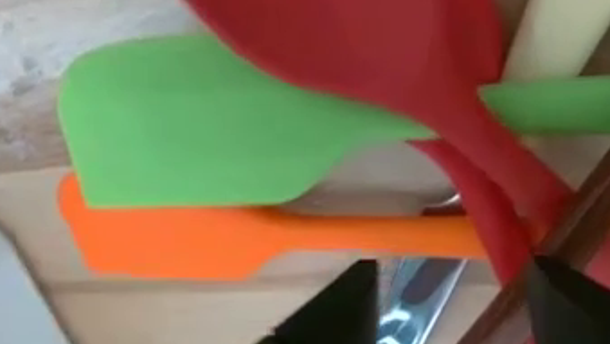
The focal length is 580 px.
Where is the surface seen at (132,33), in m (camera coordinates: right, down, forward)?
(-0.043, -0.035, 0.156)

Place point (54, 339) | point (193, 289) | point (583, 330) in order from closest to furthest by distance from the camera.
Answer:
point (583, 330) < point (193, 289) < point (54, 339)

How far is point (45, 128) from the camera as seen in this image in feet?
0.596

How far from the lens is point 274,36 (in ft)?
0.355

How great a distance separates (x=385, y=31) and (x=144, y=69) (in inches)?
2.05

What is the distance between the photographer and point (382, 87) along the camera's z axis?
10.7 centimetres

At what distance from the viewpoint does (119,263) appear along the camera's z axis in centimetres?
18.2

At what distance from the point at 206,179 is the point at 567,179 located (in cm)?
8.1

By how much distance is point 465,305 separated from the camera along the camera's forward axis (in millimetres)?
156

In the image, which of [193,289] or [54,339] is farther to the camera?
[54,339]

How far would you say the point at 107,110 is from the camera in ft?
0.437

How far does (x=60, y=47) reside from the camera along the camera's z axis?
6.54 inches

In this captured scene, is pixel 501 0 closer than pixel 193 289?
Yes

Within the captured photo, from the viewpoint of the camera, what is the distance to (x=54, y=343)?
0.717 feet

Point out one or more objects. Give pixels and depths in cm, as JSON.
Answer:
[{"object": "red spoon", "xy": [337, 8], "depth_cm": 10.6}, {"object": "green spatula", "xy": [229, 125], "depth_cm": 12.6}, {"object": "orange spatula", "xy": [355, 238], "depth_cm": 14.7}]

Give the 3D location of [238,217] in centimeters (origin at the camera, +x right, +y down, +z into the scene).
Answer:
(-1.6, 1.2, 15.5)

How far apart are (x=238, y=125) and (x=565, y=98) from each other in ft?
0.218
